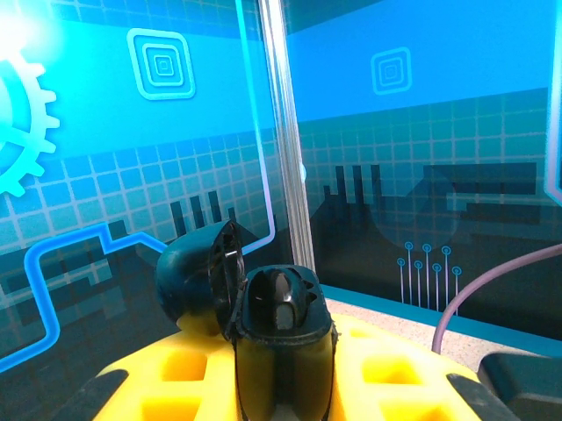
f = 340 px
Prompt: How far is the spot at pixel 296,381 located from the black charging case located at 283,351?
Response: 0.7 centimetres

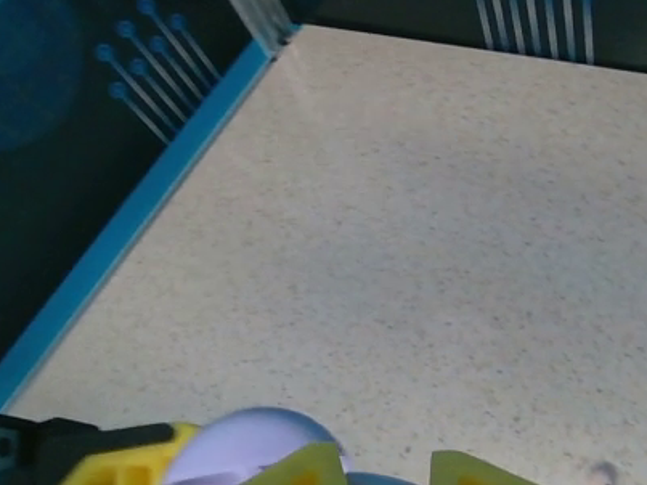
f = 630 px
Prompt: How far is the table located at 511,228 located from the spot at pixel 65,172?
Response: 48.6 centimetres

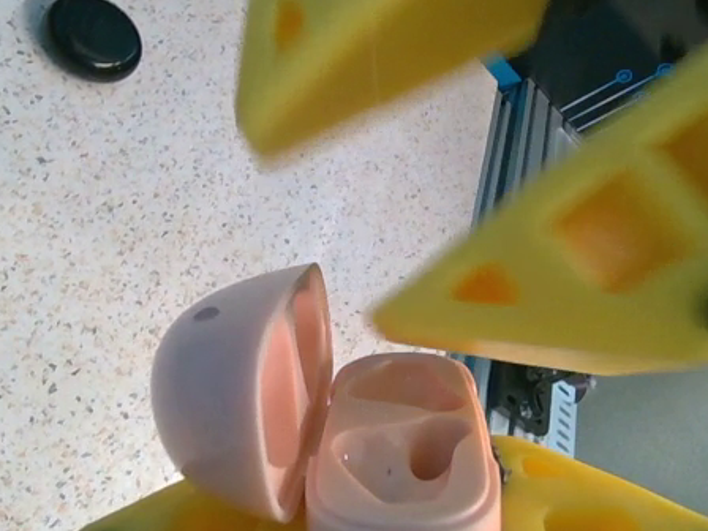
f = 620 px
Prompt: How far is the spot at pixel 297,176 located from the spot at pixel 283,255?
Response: 6.0 centimetres

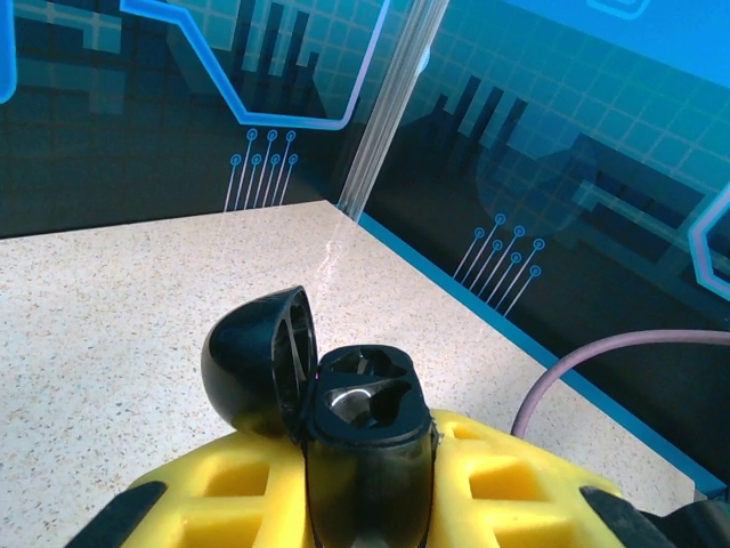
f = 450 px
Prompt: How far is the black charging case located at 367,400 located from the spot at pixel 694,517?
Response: 15.4 centimetres

